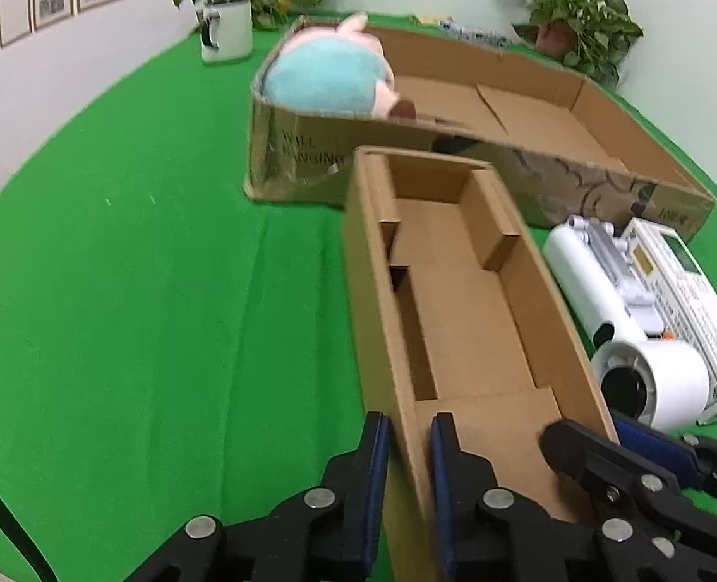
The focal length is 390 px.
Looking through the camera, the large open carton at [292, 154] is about 242 mm away.
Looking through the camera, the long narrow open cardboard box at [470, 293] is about 184 mm away.
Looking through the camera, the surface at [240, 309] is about 212 mm away.
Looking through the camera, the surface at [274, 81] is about 235 mm away.
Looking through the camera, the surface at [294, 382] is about 186 mm away.
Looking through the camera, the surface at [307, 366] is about 192 mm away.
